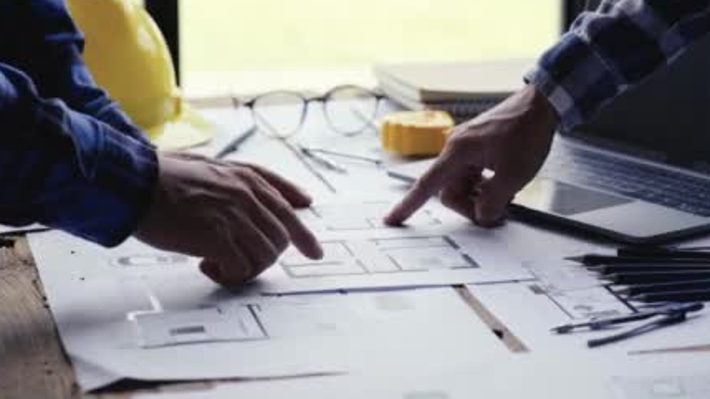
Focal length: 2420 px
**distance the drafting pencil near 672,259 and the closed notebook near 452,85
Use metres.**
My estimate is 0.6 m.

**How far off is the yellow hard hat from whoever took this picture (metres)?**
Approximately 2.5 m.

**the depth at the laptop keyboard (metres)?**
About 2.3 m.

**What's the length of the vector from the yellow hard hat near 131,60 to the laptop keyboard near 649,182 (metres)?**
Close to 0.6 m.

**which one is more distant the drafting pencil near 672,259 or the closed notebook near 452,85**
The closed notebook sits farther back.

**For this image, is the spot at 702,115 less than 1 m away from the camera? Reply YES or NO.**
NO

